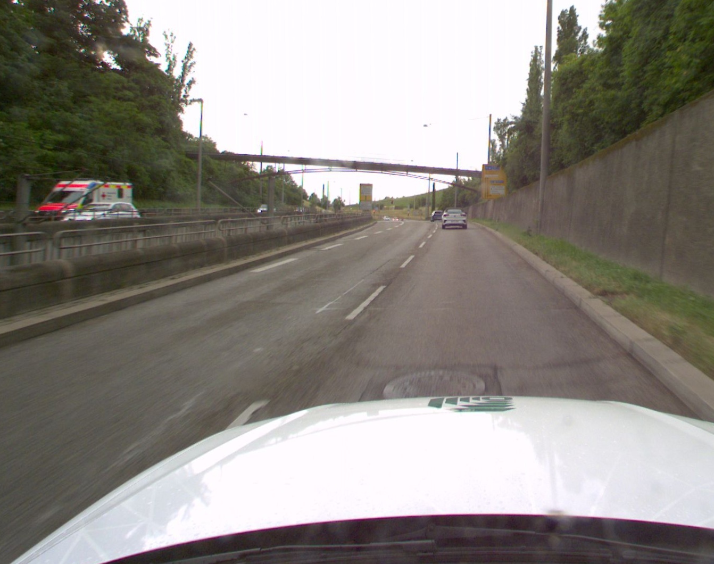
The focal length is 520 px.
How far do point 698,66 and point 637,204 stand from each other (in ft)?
10.9

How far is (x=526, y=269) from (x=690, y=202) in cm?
523

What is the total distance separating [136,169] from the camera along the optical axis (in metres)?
45.8

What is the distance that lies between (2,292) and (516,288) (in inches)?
291

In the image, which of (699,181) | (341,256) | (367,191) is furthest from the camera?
(367,191)

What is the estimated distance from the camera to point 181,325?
289 inches

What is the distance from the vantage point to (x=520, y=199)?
28007 mm

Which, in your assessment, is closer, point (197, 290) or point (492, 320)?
point (492, 320)

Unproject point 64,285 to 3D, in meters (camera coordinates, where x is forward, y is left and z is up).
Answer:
(8.50, 4.02, 0.03)

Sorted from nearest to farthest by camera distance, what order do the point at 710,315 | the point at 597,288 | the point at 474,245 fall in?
1. the point at 710,315
2. the point at 597,288
3. the point at 474,245

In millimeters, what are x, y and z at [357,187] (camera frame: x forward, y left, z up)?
(60646, -470, 10977)

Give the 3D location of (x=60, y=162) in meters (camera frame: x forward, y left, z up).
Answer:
(37.97, 18.88, 8.08)

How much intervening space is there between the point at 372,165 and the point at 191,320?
62.2 meters

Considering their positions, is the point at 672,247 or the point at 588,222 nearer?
the point at 672,247

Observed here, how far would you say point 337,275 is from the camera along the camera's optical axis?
11763 mm

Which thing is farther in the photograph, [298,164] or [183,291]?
[298,164]

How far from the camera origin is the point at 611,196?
10.7 metres

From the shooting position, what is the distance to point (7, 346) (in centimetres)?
685

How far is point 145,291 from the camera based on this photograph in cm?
952

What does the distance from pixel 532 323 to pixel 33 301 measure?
6.56 meters

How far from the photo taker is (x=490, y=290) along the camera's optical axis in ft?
29.6

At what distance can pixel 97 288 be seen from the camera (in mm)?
9192

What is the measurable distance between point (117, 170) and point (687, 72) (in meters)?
42.6
